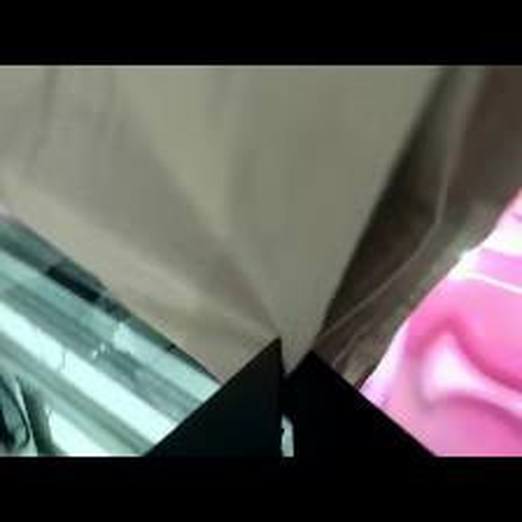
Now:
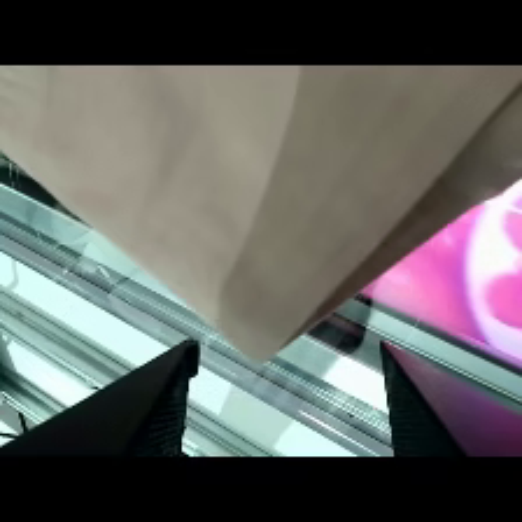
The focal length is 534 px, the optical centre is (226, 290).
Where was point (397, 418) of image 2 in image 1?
on the gripper
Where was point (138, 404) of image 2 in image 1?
on the gripper
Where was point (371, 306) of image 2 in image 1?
moved
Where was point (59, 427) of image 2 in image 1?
on the gripper
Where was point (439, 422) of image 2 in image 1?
on the gripper
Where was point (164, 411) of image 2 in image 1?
on the gripper
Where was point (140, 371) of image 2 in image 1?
on the gripper
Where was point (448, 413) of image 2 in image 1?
on the gripper
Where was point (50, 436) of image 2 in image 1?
on the gripper
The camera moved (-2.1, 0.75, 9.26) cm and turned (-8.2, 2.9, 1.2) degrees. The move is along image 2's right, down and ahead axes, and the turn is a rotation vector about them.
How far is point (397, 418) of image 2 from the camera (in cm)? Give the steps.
Match in image 1: it moves with the camera, so can't triangulate
Depth ≈ 14.8 cm
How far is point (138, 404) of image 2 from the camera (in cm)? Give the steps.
Match in image 1: it moves with the camera, so can't triangulate
Depth ≈ 12.0 cm
